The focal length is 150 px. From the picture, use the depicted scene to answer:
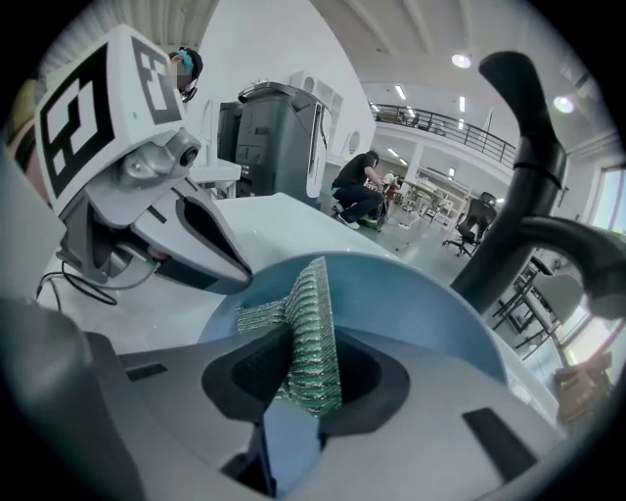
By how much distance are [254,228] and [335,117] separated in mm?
3046

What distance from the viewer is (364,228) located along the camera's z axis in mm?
1647

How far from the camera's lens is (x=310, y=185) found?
117.4cm

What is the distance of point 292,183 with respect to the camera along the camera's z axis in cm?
104.4

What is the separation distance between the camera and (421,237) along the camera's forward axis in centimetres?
204.5

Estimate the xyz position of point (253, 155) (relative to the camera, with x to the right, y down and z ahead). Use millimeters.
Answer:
(-388, -680, 886)

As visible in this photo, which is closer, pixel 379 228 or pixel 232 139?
pixel 232 139

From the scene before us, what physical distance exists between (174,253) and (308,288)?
0.084 metres

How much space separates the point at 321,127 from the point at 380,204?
3.202ft

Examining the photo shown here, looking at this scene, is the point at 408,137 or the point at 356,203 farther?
the point at 408,137

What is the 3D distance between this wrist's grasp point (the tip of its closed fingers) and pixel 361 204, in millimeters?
1580

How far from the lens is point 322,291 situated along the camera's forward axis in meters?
0.088

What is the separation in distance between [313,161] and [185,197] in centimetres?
119.3

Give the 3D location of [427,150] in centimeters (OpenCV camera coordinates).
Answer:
(408.3, -352.0, 365.0)

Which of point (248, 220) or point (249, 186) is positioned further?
point (249, 186)

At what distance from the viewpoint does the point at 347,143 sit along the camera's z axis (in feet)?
8.627

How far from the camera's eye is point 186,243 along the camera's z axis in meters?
0.077

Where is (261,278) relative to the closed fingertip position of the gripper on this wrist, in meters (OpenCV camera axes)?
(-0.038, -0.028, 0.028)

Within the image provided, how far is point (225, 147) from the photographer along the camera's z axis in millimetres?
1133

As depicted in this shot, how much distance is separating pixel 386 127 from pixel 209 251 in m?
6.449

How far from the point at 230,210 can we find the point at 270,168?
83.4 centimetres

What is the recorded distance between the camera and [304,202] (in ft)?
4.061

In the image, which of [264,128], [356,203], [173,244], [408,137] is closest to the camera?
[173,244]

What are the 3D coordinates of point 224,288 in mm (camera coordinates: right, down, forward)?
(-70, 30, 111)

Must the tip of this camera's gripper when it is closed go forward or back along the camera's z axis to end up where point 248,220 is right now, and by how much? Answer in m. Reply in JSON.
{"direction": "forward", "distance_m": 0.114}

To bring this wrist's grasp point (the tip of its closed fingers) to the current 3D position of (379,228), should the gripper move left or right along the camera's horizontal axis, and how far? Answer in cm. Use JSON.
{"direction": "right", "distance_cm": 85.0}

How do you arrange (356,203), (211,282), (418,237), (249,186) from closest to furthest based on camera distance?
(211,282), (249,186), (356,203), (418,237)
